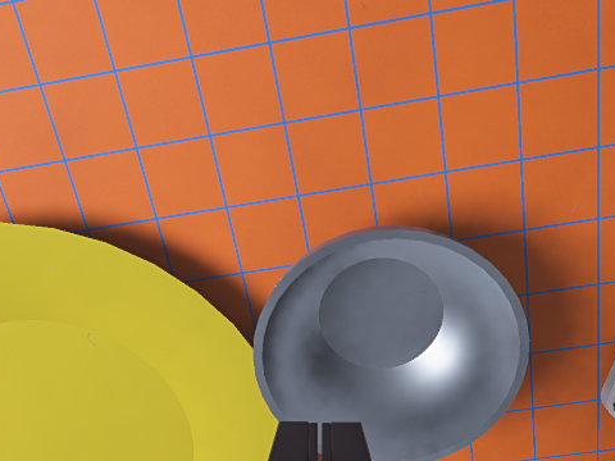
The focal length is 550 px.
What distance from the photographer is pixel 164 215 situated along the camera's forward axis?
0.199 metres

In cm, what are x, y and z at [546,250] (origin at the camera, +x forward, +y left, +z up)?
(19.9, -8.8, -0.7)

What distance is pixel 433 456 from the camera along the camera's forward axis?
190 millimetres

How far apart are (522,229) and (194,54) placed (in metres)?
0.130

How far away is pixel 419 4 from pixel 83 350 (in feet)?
0.576

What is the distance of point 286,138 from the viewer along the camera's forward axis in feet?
0.617

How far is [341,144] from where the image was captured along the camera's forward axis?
18.8cm

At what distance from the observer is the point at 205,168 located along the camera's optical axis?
0.631ft

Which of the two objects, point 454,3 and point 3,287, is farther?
point 3,287

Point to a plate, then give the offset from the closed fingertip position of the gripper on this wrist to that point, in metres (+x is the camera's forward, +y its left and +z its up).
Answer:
(67,355), offset (0.073, 0.097, 0.005)

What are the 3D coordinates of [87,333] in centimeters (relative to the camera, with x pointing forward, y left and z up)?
(21.1, 8.5, -4.0)

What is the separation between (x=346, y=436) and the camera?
13.5 centimetres

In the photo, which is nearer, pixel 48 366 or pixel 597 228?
pixel 597 228

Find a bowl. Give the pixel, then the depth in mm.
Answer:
(393, 341), 209 mm

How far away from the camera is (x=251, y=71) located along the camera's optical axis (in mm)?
181

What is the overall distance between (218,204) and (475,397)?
11.5cm

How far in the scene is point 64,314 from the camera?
0.677 feet

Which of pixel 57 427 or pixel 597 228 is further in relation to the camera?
pixel 57 427

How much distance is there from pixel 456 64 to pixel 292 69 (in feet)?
0.177
